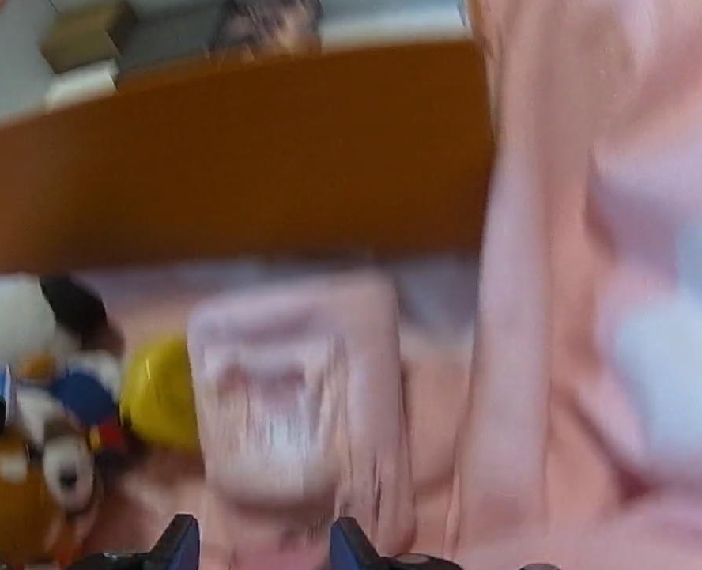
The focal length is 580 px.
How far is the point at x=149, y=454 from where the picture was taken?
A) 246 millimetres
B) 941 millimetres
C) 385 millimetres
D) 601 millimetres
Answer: A
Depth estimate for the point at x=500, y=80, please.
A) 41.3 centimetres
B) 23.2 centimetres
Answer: B
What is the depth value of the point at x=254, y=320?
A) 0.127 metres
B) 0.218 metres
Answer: B
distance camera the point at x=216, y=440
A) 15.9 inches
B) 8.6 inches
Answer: B
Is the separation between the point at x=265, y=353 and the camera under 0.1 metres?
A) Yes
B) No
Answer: B
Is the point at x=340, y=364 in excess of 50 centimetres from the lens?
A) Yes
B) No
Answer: B
